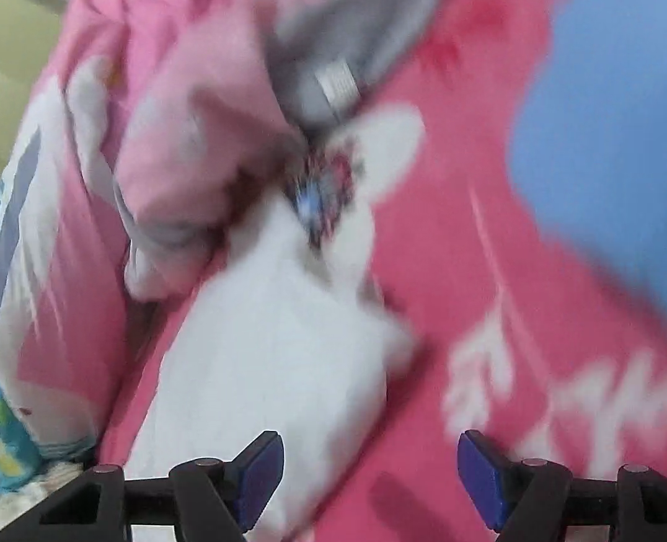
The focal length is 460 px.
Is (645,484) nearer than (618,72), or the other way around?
(645,484)

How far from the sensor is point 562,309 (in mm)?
147

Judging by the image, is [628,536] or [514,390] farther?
[514,390]

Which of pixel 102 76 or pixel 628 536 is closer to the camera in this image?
pixel 628 536

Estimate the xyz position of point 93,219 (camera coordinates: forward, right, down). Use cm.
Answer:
(48.6, -27.8, -6.7)

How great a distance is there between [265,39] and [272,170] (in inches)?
4.72

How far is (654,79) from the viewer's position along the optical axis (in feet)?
0.278

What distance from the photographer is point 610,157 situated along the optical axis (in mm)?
94

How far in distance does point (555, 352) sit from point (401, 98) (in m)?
0.248

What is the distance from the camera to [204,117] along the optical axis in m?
0.340

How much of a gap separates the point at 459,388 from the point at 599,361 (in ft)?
0.189

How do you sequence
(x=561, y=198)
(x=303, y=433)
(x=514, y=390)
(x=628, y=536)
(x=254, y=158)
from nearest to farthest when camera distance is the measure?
(x=628, y=536), (x=561, y=198), (x=514, y=390), (x=303, y=433), (x=254, y=158)

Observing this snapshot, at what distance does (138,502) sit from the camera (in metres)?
0.077

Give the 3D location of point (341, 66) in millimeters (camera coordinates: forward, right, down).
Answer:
(360, 4, -171)

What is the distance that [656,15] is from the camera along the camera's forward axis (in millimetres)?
88

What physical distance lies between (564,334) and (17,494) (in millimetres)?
853

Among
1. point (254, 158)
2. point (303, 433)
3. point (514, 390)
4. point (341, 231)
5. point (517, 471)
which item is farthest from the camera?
point (254, 158)

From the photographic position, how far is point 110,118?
500mm

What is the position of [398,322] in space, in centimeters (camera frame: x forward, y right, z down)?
(21.6, 3.1, 2.4)

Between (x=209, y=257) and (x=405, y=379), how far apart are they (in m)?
0.333

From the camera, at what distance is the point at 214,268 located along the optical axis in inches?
18.51

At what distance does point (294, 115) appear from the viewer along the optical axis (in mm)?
367

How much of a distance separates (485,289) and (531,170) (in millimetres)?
65
